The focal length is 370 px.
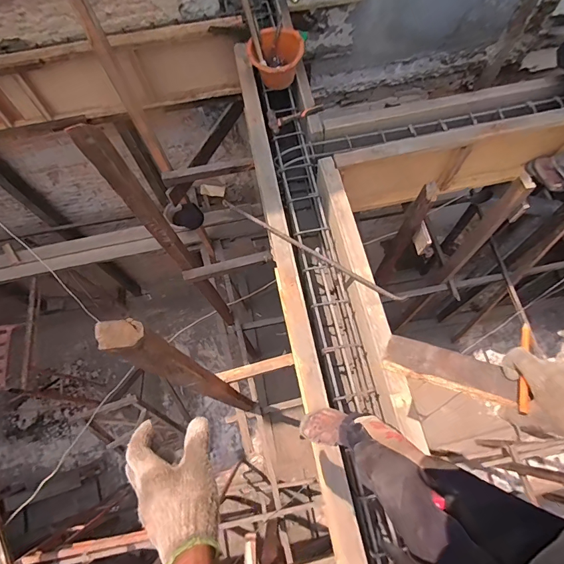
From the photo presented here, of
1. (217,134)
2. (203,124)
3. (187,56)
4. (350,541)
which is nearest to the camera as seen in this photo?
(350,541)

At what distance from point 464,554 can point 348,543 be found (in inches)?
30.16

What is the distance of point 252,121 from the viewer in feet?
5.412

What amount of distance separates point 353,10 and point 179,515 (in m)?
2.459

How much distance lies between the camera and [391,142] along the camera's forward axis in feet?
5.413

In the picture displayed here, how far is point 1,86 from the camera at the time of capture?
185.8cm

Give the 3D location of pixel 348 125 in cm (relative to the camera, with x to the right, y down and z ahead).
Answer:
(29.6, -69.7, 166.1)

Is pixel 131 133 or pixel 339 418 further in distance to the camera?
pixel 131 133

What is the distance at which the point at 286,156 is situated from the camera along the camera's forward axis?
1697 mm

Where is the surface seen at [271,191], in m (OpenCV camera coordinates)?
(-0.044, -0.379, 1.558)

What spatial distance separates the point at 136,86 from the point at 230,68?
21.09 inches

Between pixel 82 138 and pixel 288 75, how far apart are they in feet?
3.678

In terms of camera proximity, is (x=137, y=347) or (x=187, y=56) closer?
(x=137, y=347)

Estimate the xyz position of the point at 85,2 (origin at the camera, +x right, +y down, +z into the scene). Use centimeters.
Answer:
(-64.9, -92.2, 122.1)

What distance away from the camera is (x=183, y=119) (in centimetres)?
248.4

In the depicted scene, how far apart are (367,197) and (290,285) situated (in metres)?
0.978

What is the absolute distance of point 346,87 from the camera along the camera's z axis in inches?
100.59

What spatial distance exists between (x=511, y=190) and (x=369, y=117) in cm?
95.2

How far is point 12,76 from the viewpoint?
5.991 ft

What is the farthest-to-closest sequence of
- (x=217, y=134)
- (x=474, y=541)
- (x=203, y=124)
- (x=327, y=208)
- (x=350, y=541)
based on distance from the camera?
(x=203, y=124)
(x=217, y=134)
(x=327, y=208)
(x=350, y=541)
(x=474, y=541)

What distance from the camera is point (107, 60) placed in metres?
1.429

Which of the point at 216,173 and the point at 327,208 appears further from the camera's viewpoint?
the point at 216,173

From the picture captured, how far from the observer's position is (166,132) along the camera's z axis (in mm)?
2612
